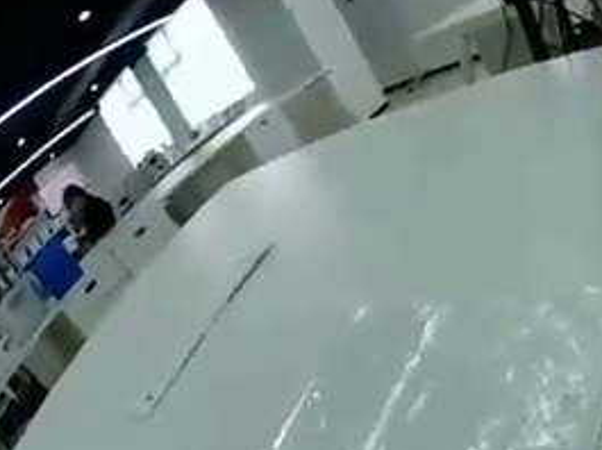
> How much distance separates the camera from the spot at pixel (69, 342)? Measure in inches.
95.4 inches
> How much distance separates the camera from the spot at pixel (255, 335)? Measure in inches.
19.6 inches
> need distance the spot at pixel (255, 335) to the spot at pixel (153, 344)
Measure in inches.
11.1 inches
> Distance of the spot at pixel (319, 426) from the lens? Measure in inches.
12.5 inches
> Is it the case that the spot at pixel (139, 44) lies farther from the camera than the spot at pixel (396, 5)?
yes
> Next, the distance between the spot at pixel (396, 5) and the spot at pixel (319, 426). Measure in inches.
203.0 inches
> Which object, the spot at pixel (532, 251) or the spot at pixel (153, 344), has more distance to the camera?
the spot at pixel (153, 344)
